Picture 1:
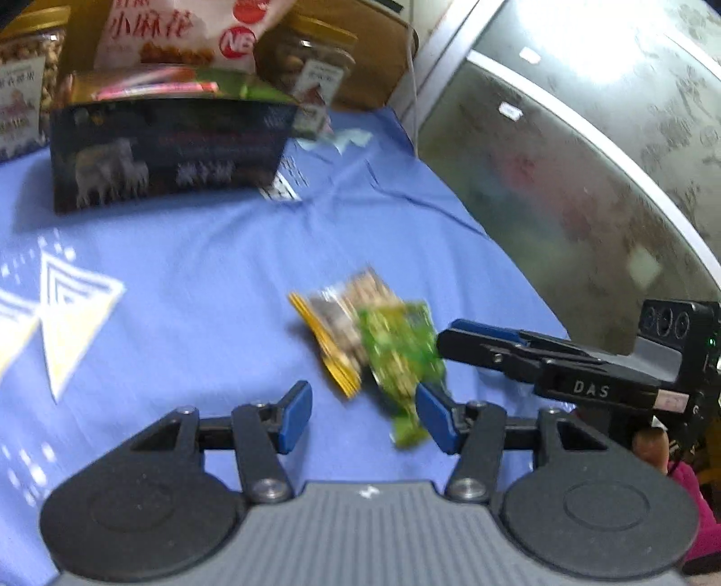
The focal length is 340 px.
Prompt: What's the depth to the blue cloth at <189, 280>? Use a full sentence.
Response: Measured from the camera, the blue cloth at <189, 280> is 18.0 cm away.

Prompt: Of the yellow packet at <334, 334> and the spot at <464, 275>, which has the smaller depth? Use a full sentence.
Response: Of the yellow packet at <334, 334> and the spot at <464, 275>, the one in front from the camera's view is the yellow packet at <334, 334>.

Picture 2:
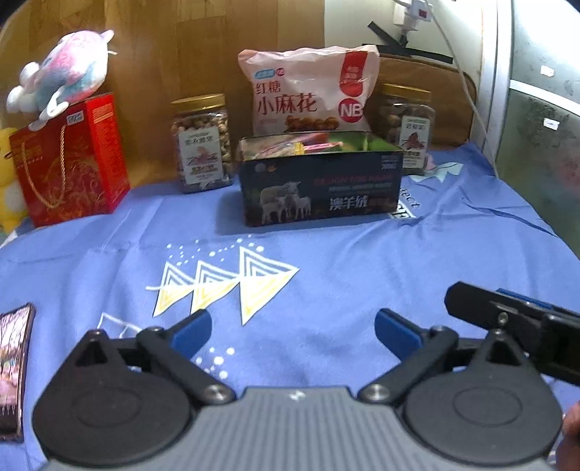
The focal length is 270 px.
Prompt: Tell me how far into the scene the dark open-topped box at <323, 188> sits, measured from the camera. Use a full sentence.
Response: The distance from the camera to the dark open-topped box at <323, 188> is 31.1 cm.

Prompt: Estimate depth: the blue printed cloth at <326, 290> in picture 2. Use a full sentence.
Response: Relative to the camera, the blue printed cloth at <326, 290> in picture 2 sits at a depth of 23.6 cm.

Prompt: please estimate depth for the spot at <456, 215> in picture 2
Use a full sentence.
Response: The distance from the camera to the spot at <456, 215> in picture 2 is 33.2 cm.

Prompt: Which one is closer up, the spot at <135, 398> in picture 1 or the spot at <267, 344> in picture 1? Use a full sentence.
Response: Between the spot at <135, 398> in picture 1 and the spot at <267, 344> in picture 1, the one closer to the camera is the spot at <135, 398> in picture 1.

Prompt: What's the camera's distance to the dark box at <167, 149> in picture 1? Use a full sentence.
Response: The z-distance from the camera to the dark box at <167, 149> in picture 1 is 19.1 cm.

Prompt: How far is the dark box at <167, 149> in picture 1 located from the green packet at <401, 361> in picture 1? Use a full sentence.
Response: The distance from the dark box at <167, 149> in picture 1 to the green packet at <401, 361> in picture 1 is 21.7 cm.

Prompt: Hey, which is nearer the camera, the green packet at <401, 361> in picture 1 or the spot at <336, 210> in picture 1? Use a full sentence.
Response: Of the green packet at <401, 361> in picture 1 and the spot at <336, 210> in picture 1, the lower depth value goes to the green packet at <401, 361> in picture 1.

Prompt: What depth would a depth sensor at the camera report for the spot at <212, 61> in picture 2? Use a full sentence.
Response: Along the camera's viewing axis, the spot at <212, 61> in picture 2 is 37.5 cm out.

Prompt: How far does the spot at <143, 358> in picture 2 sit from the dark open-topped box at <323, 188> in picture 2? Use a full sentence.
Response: The segment joining the dark open-topped box at <323, 188> in picture 2 and the spot at <143, 358> in picture 2 has a length of 27.0 cm.

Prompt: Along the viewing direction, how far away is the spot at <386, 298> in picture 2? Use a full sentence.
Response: From where the picture was taken, the spot at <386, 298> in picture 2 is about 22.5 cm away.

